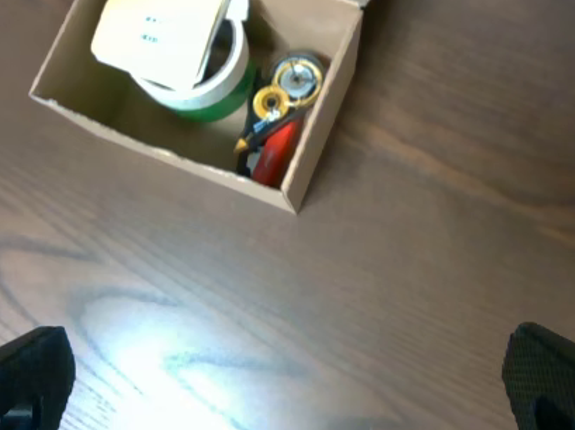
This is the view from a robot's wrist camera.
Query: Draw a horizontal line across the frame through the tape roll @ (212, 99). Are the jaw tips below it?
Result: Yes.
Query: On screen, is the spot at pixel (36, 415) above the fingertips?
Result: No.
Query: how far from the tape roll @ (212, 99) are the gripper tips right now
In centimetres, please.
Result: Approximately 27 centimeters.
